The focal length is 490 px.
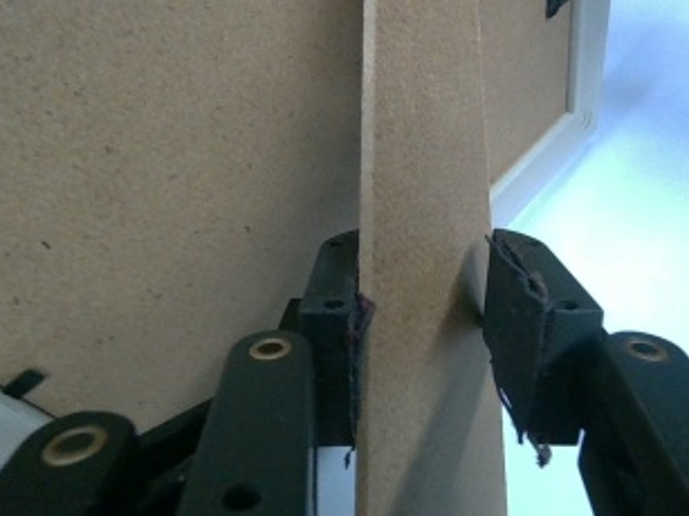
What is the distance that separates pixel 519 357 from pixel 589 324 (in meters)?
0.014

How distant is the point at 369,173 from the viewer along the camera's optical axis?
86mm

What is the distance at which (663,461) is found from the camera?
0.050 m

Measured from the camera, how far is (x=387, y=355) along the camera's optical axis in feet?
0.266

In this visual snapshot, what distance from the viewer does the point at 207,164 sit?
109 millimetres

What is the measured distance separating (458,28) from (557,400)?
0.283 ft

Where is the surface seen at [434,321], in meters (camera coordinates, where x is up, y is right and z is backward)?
(-0.012, 0.017, -0.090)

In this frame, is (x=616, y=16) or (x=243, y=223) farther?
(x=616, y=16)

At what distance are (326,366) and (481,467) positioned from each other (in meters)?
0.044

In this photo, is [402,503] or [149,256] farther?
[149,256]

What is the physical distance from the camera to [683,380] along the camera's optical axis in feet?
0.195

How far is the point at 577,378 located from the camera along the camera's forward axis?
0.073 meters

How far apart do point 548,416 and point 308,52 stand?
9.8 centimetres

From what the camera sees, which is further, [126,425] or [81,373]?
[81,373]

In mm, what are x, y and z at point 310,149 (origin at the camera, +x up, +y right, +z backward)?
(29, -9, -133)

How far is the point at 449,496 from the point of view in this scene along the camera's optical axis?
88 mm

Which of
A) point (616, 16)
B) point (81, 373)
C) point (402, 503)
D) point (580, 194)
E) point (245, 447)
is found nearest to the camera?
point (245, 447)

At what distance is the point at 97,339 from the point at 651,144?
255 mm

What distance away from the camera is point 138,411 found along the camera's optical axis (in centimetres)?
11.4

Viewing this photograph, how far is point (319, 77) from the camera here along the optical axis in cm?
12.6

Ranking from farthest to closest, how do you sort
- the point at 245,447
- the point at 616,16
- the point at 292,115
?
1. the point at 616,16
2. the point at 292,115
3. the point at 245,447

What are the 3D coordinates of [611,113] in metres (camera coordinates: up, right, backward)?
(0.076, 0.140, -0.244)

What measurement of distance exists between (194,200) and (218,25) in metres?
0.036
